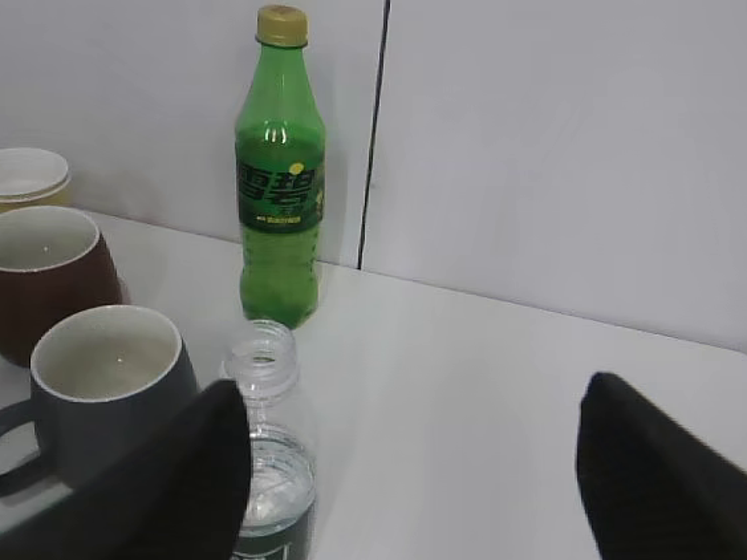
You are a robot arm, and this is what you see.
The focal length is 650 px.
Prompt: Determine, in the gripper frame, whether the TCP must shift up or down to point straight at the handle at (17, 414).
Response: down

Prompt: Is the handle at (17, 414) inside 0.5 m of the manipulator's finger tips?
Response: yes

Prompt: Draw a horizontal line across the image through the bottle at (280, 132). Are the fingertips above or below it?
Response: below

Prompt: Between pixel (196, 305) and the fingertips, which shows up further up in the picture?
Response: pixel (196, 305)

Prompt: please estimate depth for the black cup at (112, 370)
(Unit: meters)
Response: about 0.401 m

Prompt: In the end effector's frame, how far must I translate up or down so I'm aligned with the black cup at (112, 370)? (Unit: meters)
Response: 0.135 m down

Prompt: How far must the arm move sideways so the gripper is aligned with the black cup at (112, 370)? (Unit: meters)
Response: 0.184 m to the left

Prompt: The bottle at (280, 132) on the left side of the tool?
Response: yes

